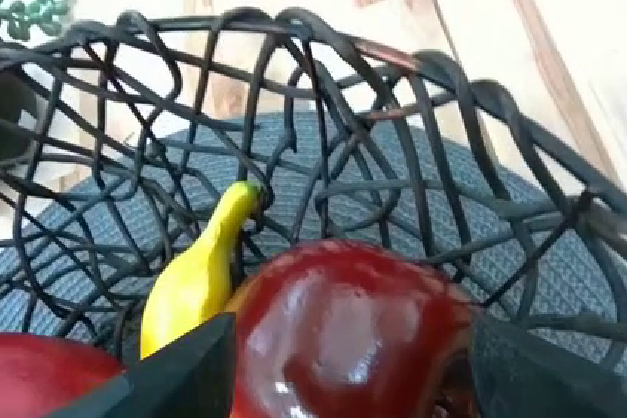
Q: For the fingers to point straight at the dark red apple seen at (352, 368), how much horizontal and vertical travel is needed in mm?
A: left: 0 millimetres, down: 13 millimetres
Q: From the tips of the fingers, how far forward along the approach axis is the dark red apple seen at (352, 368) in mm?
A: 5 millimetres
Q: Relative to the gripper, how far over to the left or right is the banana seen at (195, 281) in mm?
A: left: 46 millimetres
Q: distance camera the banana seen at (195, 281)
Answer in mm.
A: 148 millimetres
